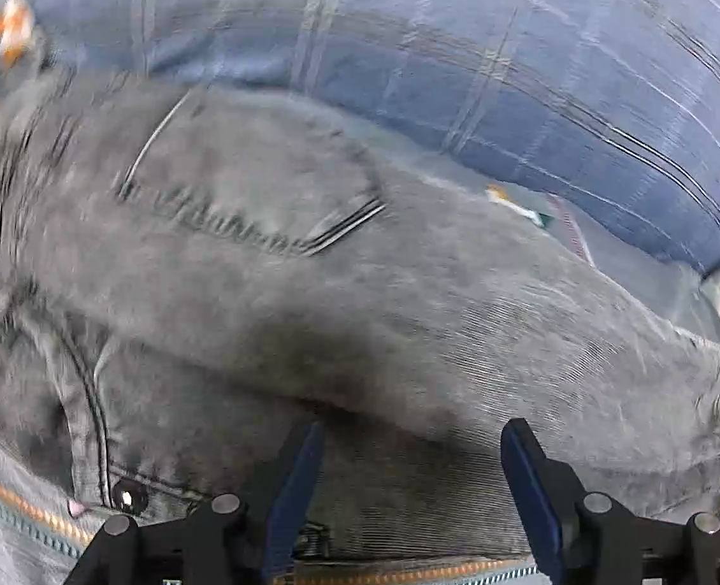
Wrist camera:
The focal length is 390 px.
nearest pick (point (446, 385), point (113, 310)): point (113, 310)
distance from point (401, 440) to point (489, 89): 12.4 inches
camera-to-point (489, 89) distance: 12.4 inches
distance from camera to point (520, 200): 14.1 inches
